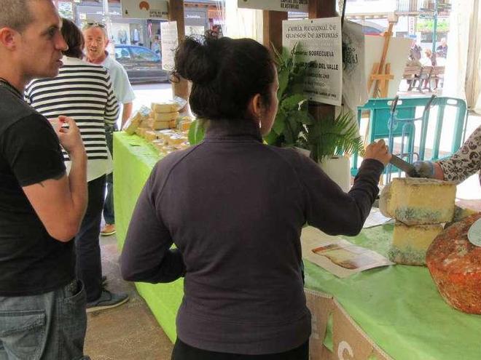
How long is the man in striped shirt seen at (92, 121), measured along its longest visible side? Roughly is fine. Around 1.4 m long.
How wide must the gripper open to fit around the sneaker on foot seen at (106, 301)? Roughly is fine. Probably around 0.1 m.
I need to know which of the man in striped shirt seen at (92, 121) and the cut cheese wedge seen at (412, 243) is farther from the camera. Farther: the man in striped shirt
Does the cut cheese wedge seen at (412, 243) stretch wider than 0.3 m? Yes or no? no
